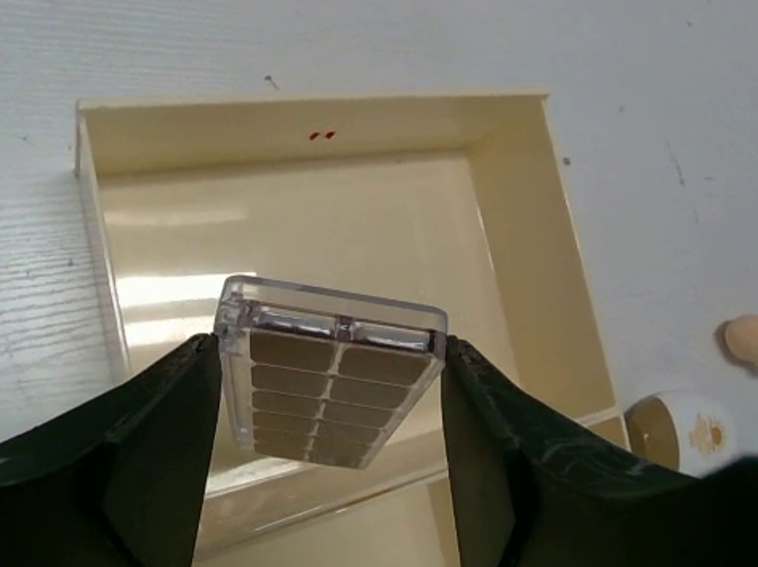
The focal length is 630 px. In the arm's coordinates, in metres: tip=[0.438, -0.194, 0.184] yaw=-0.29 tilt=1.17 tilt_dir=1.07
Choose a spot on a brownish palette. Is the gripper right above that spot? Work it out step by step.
Brownish palette: pixel (330, 378)
Spot straight below the gripper: (330, 350)
Error right in the picture ≈ 0.001 m
Error up in the picture ≈ -0.007 m
Picture right, in the arm's axes = (cos(yaw), sin(yaw)) = (cos(-0.29), sin(-0.29)) = (0.958, -0.286)
Picture up, in the arm's axes = (-sin(yaw), cos(yaw)) = (0.286, 0.958)
Move = error right * picture right + error up * picture up = 0.001 * (0.958, -0.286) + (-0.007) * (0.286, 0.958) = (-0.001, -0.007) m
Target = tip + move = (0.438, -0.194) + (-0.001, -0.007) = (0.437, -0.201) m
Length of the move = sqrt((-0.001)^2 + (-0.007)^2) = 0.007 m
Lined up (within 0.02 m)? 0.007 < 0.02, so yes
